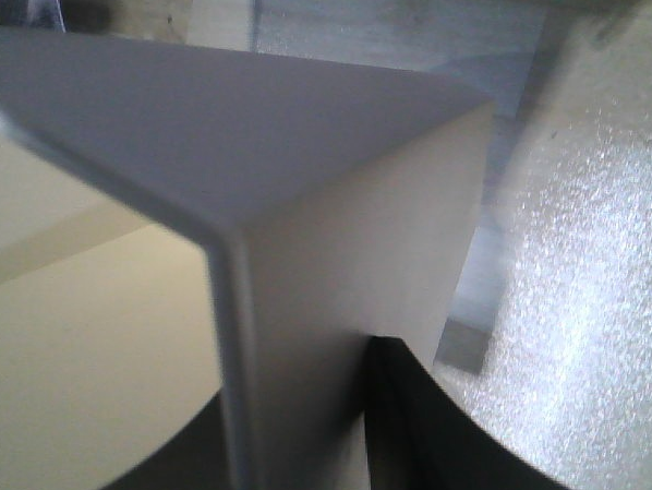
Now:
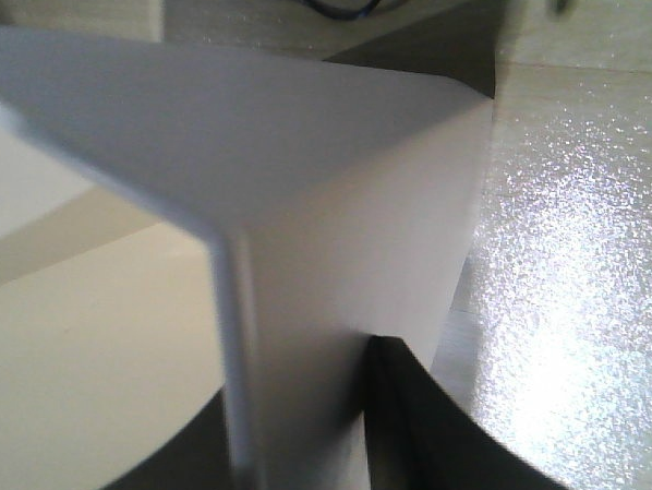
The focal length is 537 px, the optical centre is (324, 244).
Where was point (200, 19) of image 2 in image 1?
out of view
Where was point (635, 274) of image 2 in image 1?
out of view
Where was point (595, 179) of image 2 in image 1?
out of view
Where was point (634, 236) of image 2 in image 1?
out of view
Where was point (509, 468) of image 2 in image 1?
on the gripper
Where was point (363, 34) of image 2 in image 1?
out of view
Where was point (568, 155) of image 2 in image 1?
out of view
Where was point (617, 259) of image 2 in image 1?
out of view
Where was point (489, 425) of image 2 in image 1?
[535, 233]
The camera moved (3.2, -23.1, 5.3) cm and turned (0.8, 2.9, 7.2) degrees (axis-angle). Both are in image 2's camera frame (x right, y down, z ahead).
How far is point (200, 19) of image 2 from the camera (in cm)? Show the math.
Same point in image 1: out of view, so can't triangulate
Depth by eye ≈ 66.5 cm
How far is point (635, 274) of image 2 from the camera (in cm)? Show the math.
Same point in image 1: out of view, so can't triangulate
Depth by eye ≈ 52.9 cm
